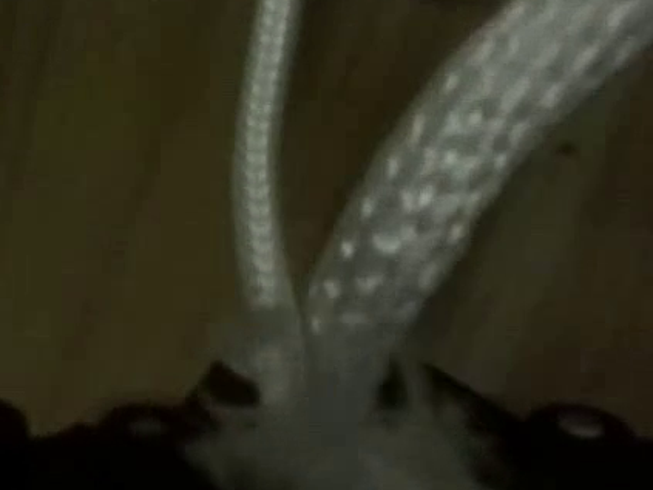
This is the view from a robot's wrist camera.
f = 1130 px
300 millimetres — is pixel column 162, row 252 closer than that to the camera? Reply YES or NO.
YES
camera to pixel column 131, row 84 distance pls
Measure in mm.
171 millimetres
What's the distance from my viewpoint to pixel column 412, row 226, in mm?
156 millimetres
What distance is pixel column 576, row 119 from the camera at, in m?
0.185 metres
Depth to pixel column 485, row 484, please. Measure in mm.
120 millimetres
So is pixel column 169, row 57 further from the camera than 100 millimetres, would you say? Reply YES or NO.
YES
